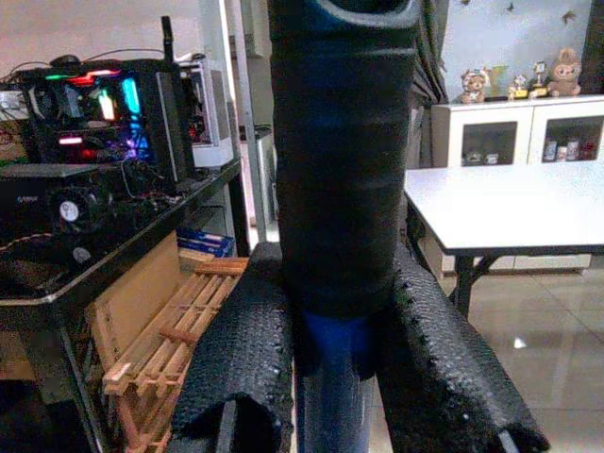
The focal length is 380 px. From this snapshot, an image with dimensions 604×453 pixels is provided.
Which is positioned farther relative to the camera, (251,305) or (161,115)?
(161,115)

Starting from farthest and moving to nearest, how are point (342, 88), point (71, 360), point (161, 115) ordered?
point (161, 115) → point (71, 360) → point (342, 88)

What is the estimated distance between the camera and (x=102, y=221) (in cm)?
96.1

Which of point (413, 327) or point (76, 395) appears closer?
point (413, 327)

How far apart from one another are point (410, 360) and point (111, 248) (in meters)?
0.93

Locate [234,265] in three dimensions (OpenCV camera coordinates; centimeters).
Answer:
(-21.4, 13.7, 120.9)

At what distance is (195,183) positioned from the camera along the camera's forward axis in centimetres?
138.4

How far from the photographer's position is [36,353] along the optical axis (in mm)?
707

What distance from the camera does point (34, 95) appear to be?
44.61 inches

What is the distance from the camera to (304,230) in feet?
0.21

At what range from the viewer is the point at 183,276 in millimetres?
1270

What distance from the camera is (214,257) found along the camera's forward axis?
4.575 feet

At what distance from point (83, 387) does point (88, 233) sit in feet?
1.23

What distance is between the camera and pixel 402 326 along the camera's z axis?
0.225ft

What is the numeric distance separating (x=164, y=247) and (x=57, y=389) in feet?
1.57

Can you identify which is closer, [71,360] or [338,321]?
[338,321]

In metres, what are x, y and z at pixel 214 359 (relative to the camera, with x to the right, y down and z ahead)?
(-0.013, 0.021, 0.058)

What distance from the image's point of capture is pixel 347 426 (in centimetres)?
8.8

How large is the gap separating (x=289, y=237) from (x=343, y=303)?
0.01m

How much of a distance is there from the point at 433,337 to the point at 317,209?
28mm

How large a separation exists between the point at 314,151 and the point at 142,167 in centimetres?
120.5

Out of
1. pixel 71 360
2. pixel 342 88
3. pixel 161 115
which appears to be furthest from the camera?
pixel 161 115

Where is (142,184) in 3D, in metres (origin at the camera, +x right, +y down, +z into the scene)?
(-0.491, -0.116, 1.167)
